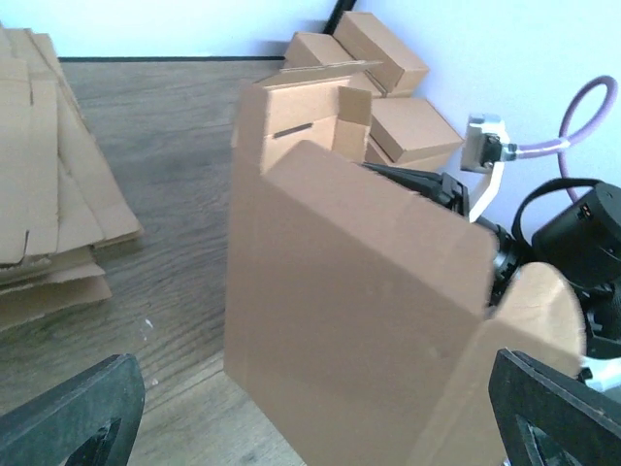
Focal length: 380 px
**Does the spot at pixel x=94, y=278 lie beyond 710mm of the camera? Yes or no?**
No.

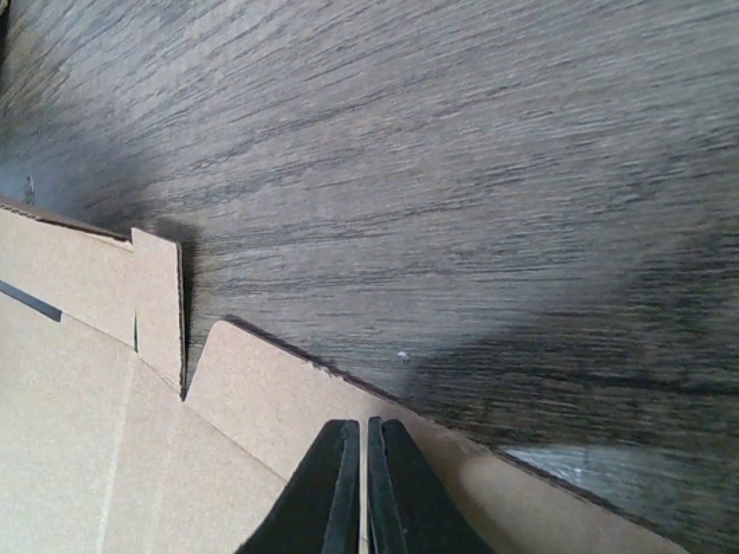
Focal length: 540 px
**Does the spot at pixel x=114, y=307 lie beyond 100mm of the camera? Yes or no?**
Yes.

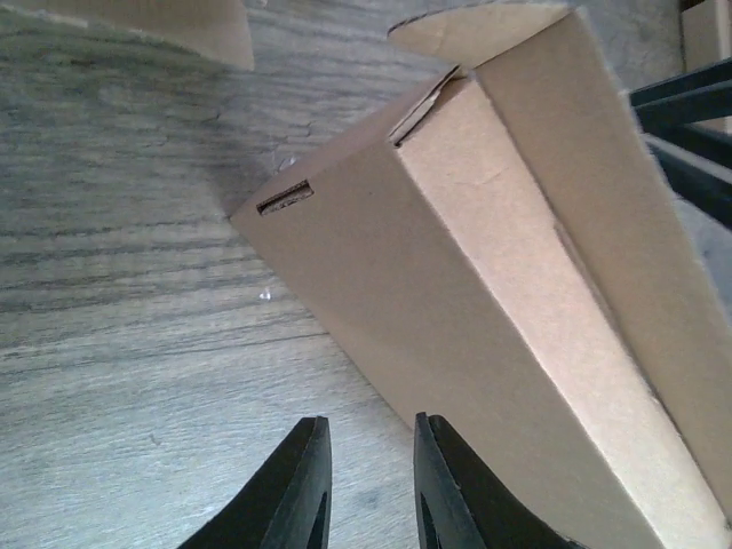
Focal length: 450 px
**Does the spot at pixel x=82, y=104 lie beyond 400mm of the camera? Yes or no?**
No.

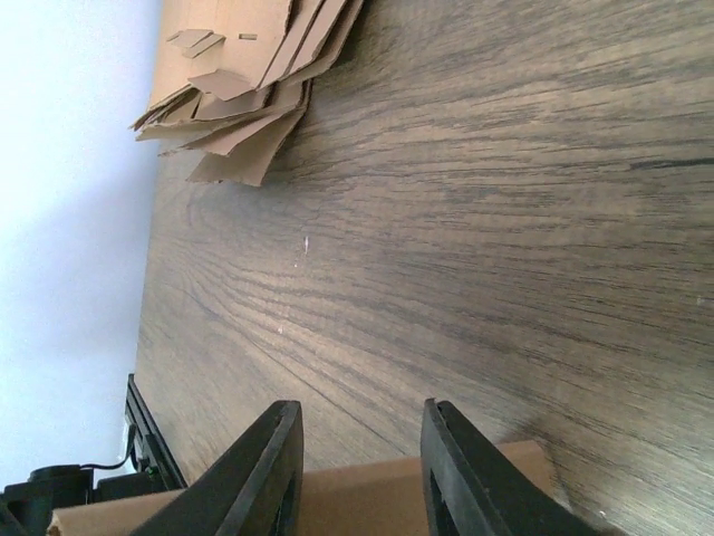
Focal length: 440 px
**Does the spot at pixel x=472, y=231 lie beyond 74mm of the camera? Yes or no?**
Yes.

